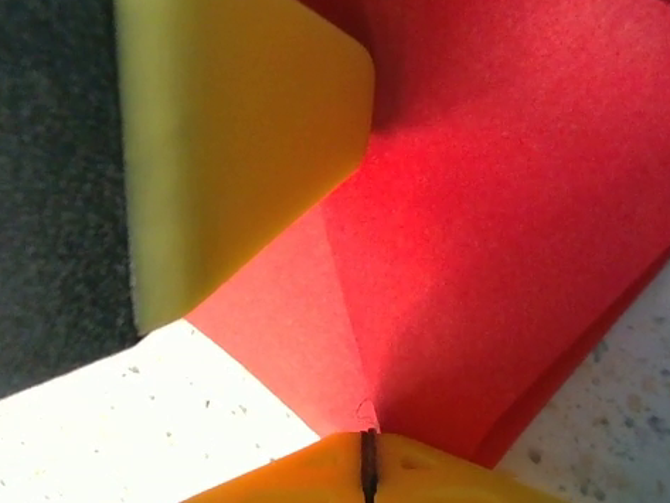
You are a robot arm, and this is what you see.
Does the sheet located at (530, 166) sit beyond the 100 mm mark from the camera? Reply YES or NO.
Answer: NO
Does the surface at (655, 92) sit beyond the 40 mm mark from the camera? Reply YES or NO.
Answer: YES
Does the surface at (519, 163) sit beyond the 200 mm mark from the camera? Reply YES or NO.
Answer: NO
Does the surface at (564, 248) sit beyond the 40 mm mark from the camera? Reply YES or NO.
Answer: YES
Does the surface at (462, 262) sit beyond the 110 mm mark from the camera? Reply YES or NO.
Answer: NO
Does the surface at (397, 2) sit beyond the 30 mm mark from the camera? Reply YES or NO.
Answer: YES
